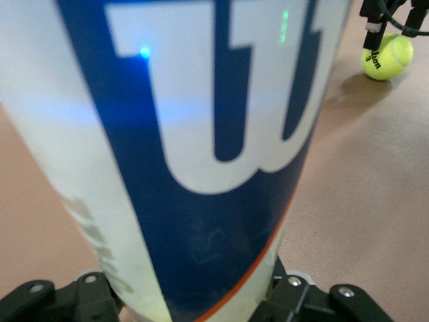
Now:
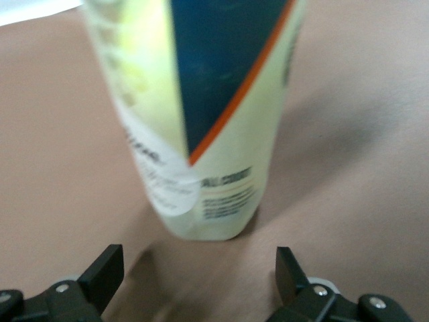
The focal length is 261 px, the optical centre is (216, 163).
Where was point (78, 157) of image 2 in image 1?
[69, 255]
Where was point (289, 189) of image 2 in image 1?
hidden
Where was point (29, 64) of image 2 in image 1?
hidden
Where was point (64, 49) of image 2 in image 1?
hidden
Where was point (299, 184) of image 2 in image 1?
hidden
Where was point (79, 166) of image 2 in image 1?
[70, 266]
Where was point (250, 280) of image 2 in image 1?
out of view
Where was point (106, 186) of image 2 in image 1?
hidden
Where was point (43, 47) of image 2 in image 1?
hidden
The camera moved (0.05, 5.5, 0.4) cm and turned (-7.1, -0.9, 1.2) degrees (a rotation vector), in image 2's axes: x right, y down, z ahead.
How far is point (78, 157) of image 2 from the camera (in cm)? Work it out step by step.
Same point in image 1: (69, 255)
Lens distortion: small
Without the rotation = (69, 255) rotated by (7.1, 0.9, -1.2) degrees = (81, 222)
Shift in y = 222 - 157 = 65 px
Pixels from centre = 222 - 163 = 59 px
Depth = (focal length * move down - pixels from centre * move ahead) / shift = (261 * 5.5 - 59 * 0.4) / 65 = (1435.5 - 23.6) / 65 = 1411.9 / 65 = 21.7 cm
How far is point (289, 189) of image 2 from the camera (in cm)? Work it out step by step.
Same point in image 1: hidden, so can't triangulate
Estimated depth ≈ 19.3 cm
